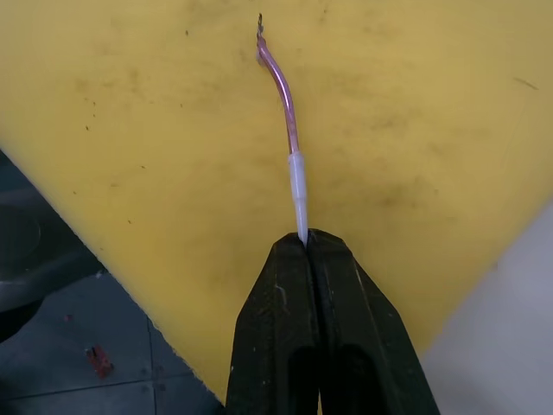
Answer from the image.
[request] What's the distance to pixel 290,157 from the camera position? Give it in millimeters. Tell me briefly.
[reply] Pixel 290,157 has a depth from the camera of 102 mm.
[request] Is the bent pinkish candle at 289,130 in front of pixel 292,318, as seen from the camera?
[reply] no
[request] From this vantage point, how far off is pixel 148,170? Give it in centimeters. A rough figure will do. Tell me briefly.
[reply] Looking through the camera, pixel 148,170 is about 10 cm away.
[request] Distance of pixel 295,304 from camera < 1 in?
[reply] no
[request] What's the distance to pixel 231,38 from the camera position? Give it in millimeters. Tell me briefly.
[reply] In this image, the depth of pixel 231,38 is roughly 111 mm.
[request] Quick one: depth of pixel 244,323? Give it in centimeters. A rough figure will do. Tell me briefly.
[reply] The camera is separated from pixel 244,323 by 7 cm.
